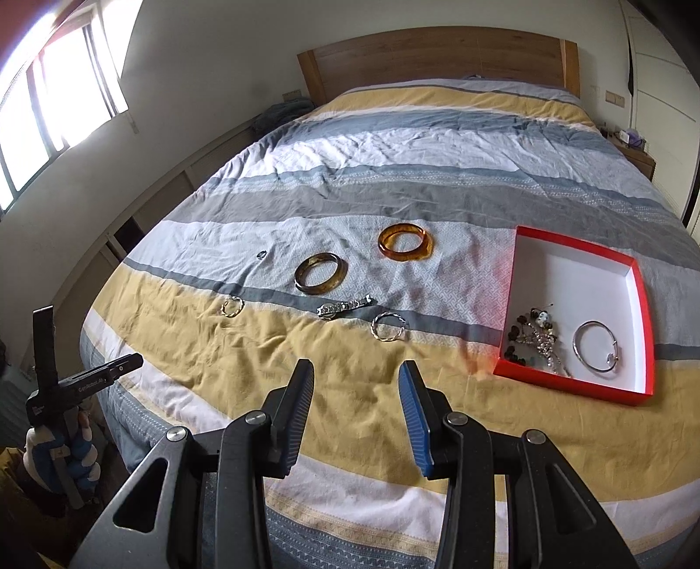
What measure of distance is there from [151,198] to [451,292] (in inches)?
63.95

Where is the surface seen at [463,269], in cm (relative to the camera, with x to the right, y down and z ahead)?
(14.4, -3.9, 34.1)

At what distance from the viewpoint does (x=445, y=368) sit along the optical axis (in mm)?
261

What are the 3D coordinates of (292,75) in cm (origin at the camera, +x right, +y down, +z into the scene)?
(-48.4, -167.7, 146.8)

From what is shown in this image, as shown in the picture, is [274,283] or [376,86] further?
[376,86]

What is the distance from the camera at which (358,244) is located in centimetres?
42.0

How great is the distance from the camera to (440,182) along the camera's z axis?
0.507 metres

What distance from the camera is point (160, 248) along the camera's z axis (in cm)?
60.9

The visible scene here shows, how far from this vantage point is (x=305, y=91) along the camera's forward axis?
1.579 m

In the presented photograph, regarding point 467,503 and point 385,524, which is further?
point 385,524

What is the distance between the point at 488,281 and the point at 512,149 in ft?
1.793

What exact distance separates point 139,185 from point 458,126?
1578mm

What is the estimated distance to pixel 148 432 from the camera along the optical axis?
248 mm

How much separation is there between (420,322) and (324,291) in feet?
0.454

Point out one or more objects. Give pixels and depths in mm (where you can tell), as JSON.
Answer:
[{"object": "striped bedspread", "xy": [393, 184], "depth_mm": 530}, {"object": "silver watch", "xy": [345, 306], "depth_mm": 344}, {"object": "orange bangle", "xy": [404, 243]}, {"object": "thin twisted hoop", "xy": [231, 305]}, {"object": "small ring", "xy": [262, 254]}, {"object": "thin silver bracelet", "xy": [595, 345]}]

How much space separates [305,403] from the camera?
0.315ft

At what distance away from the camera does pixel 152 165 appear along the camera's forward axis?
1060mm

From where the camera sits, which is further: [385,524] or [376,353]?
[376,353]
